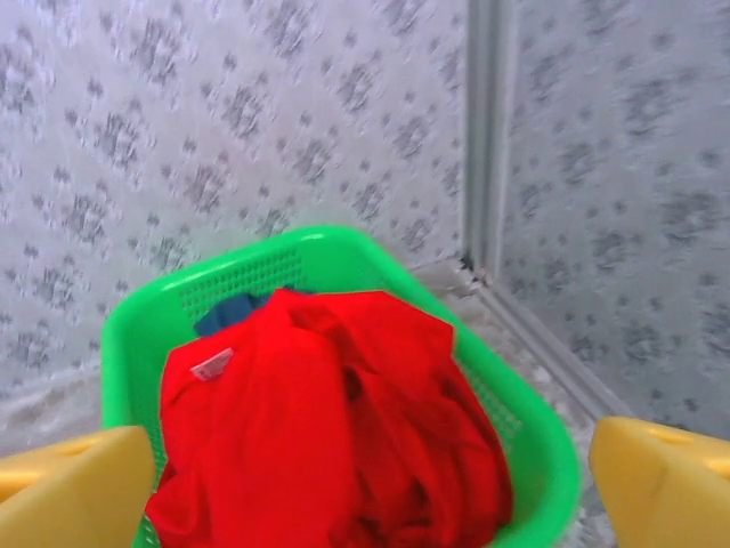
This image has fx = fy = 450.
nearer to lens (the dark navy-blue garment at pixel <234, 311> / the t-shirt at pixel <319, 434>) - The t-shirt
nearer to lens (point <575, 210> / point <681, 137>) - Point <681, 137>
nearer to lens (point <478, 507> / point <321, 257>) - Point <478, 507>
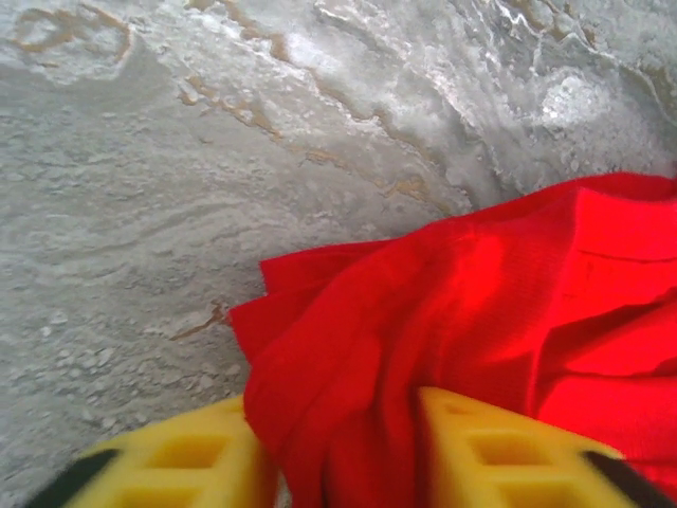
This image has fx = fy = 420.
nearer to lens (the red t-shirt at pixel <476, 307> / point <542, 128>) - The red t-shirt at pixel <476, 307>
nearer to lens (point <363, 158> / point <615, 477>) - Point <615, 477>
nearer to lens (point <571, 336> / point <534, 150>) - Point <571, 336>
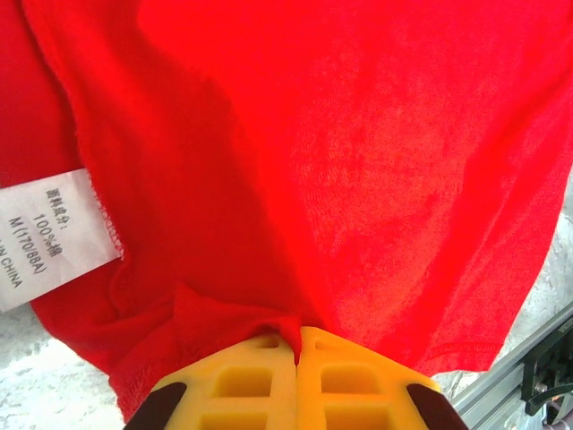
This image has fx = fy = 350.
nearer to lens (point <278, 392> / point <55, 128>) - Point <278, 392>
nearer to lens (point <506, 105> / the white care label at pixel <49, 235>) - The white care label at pixel <49, 235>
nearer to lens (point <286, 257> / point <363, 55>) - Point <286, 257>
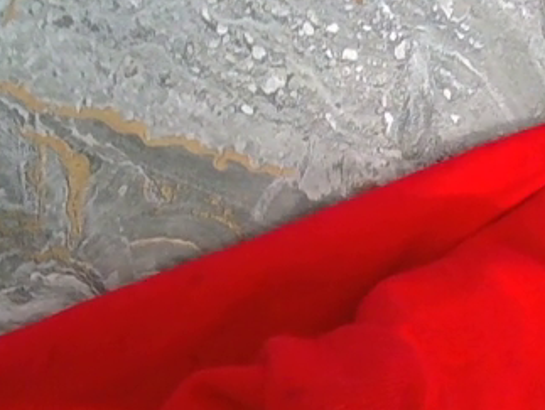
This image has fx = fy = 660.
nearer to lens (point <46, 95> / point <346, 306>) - Point <46, 95>
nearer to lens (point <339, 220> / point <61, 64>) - Point <61, 64>
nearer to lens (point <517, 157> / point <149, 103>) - Point <149, 103>
